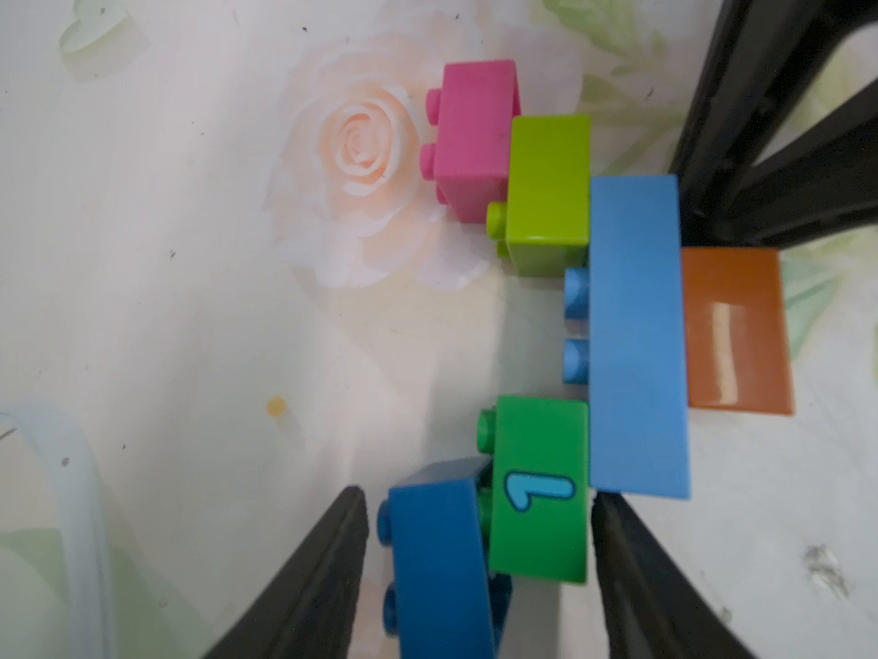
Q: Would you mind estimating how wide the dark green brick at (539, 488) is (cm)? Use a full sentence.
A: To fit around the dark green brick at (539, 488), the fingers should spread 1.9 centimetres.
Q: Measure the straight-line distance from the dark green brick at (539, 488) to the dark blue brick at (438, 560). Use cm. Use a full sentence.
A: From the dark green brick at (539, 488) to the dark blue brick at (438, 560) it is 2.6 centimetres.
